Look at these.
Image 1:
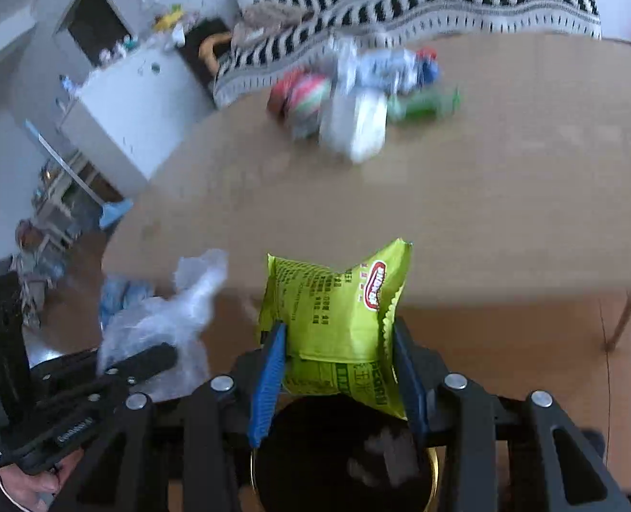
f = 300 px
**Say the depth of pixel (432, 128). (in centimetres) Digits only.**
24.9

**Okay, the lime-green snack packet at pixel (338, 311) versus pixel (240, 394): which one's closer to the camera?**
pixel (240, 394)

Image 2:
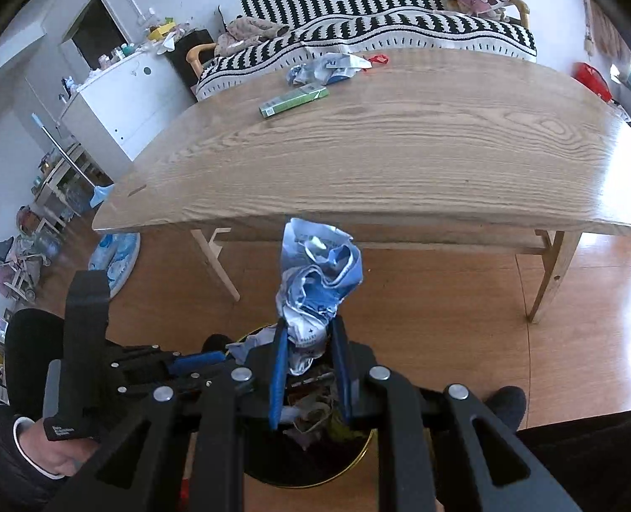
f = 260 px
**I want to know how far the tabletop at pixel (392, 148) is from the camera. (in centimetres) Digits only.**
21.2

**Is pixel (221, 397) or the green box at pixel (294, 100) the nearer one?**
pixel (221, 397)

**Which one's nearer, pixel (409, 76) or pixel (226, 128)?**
pixel (409, 76)

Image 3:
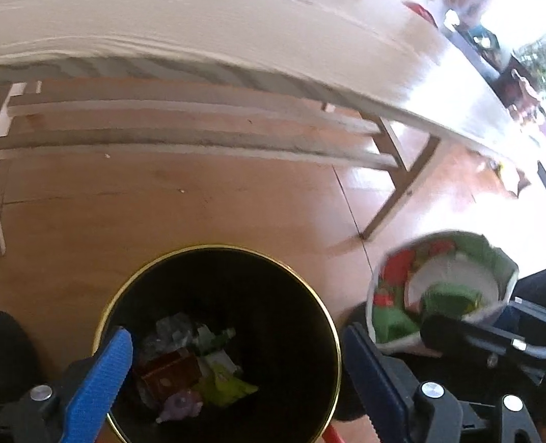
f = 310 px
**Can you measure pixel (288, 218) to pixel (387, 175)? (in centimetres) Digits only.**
42.8

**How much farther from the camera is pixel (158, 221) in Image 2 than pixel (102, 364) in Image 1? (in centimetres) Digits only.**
11.9

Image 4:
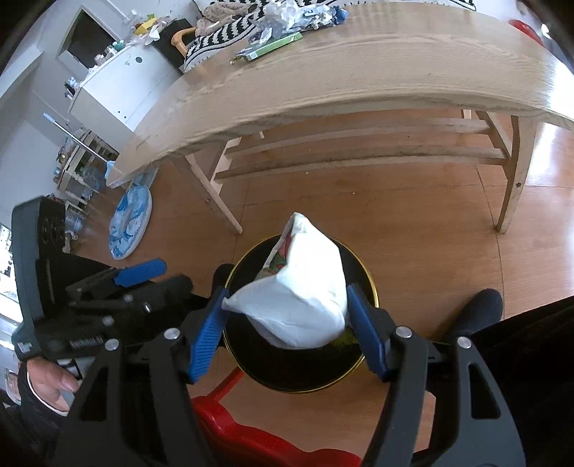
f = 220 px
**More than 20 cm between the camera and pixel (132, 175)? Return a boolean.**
true

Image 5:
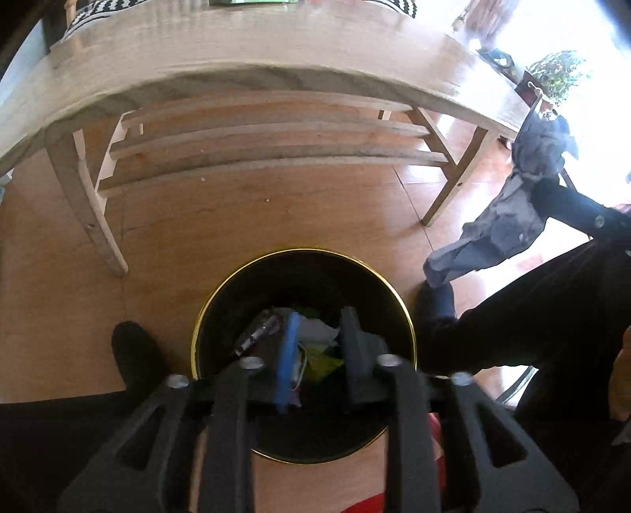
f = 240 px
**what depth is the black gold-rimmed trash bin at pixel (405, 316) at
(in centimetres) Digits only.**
25.8

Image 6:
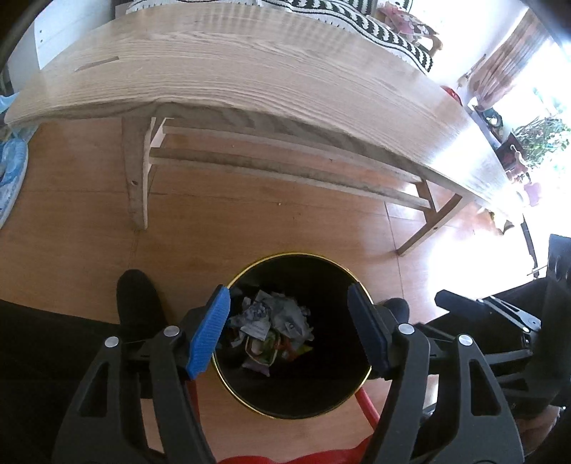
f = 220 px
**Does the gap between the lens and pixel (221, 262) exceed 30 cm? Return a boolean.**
true

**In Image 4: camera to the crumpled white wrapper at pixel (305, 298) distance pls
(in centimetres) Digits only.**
8.5

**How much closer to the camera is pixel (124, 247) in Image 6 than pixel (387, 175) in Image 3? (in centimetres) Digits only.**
47.9

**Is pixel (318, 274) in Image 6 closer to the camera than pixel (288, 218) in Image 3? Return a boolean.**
true

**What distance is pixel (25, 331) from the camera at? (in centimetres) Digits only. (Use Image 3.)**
36.9

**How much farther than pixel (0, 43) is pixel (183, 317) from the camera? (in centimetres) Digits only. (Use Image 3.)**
32.5

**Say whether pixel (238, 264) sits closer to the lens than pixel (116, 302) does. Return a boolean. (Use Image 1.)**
true

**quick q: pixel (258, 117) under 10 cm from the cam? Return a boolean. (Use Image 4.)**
false

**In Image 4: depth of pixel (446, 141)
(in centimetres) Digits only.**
53.6

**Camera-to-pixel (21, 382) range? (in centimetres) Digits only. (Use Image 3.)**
29.2

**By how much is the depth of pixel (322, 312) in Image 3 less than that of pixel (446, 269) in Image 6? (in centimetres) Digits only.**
43.7

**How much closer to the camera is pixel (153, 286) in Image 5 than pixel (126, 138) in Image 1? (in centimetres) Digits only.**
71.8

